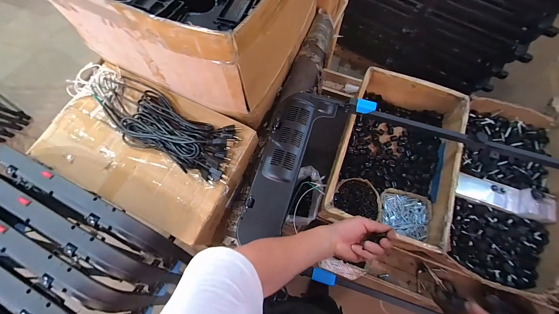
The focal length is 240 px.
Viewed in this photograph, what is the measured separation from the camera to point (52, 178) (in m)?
0.534

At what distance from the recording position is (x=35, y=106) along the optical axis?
1.935 metres

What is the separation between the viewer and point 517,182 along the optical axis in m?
0.792

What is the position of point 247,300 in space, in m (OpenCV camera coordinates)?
(-0.036, 0.164, 0.280)

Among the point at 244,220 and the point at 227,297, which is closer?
the point at 227,297

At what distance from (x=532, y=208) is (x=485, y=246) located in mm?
166

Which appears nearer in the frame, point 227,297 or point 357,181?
point 227,297

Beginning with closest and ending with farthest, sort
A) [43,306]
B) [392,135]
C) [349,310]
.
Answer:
[43,306] < [392,135] < [349,310]

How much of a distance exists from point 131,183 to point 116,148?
0.379 feet

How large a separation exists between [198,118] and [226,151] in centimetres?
14.5

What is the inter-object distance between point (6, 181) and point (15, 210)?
76 millimetres

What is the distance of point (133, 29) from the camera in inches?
20.54

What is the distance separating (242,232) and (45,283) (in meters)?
0.389

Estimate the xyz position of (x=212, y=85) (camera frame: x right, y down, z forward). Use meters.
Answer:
(-0.168, -0.178, 0.611)

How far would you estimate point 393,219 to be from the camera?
776 millimetres

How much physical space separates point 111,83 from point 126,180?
11.77 inches

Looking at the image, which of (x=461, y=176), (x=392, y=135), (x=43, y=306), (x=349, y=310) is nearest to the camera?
(x=43, y=306)

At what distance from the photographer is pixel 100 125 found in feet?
2.278

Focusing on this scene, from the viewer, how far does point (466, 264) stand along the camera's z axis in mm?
739

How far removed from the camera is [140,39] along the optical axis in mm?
546

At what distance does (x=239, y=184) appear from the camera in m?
0.723

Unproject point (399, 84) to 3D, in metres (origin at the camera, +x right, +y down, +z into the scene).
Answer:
(0.454, -0.272, 0.924)

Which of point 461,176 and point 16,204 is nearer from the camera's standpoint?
point 16,204
